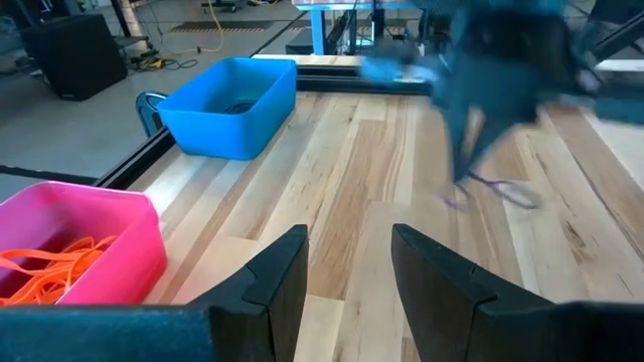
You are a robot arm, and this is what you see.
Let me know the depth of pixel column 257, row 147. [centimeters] 40.3
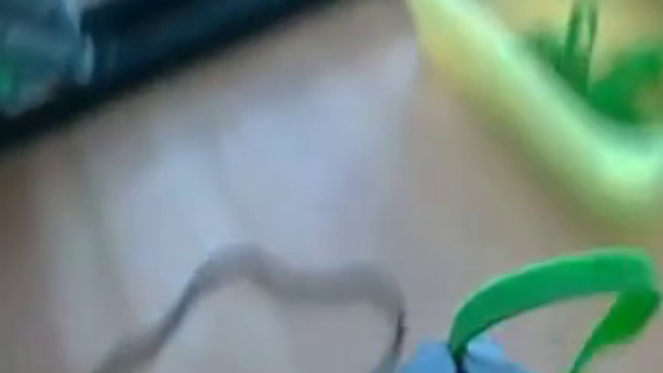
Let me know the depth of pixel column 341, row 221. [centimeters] 30.9
